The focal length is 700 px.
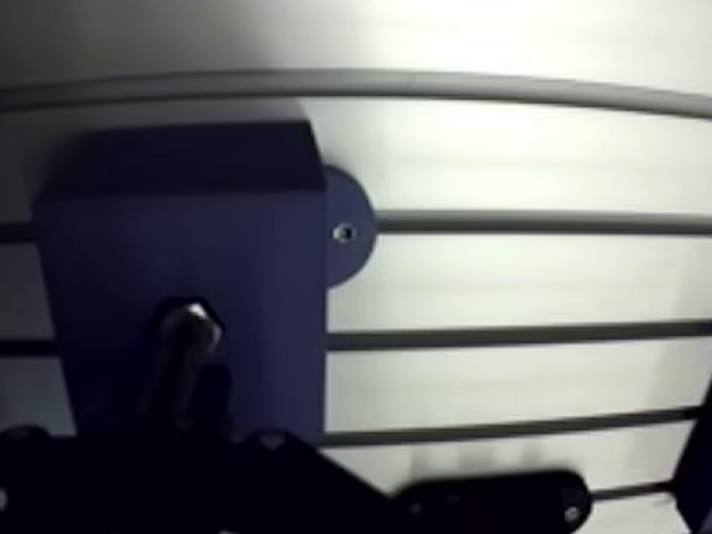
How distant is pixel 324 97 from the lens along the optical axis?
0.748 ft

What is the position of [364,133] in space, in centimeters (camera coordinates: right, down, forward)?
(0.3, -4.5, 23.4)

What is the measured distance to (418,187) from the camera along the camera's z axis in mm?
244

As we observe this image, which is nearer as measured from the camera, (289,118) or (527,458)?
(289,118)

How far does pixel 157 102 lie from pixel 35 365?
0.120 m

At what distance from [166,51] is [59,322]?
0.312 ft

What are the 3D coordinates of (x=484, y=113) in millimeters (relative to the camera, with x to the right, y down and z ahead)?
(45, -53, 235)

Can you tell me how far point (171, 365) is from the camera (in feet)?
0.520

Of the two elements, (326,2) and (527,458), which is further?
(527,458)

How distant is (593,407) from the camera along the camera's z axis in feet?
0.989

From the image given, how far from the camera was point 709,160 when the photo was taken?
253 millimetres

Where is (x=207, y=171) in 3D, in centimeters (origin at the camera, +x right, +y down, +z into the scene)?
(-4.0, -2.6, 18.4)

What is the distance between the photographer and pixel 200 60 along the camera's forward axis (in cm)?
21.6

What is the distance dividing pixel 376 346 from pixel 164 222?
12.8 cm

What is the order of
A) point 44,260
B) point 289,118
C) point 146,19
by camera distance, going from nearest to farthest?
1. point 44,260
2. point 146,19
3. point 289,118

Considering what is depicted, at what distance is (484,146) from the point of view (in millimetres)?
240

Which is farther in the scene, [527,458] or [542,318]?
[527,458]

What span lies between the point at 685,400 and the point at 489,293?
129 mm

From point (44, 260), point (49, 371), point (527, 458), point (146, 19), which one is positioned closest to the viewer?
point (44, 260)

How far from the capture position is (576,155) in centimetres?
24.6

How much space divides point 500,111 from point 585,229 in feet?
0.208

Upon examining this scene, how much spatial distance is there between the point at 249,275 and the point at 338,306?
0.088 meters

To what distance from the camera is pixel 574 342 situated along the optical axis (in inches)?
11.25
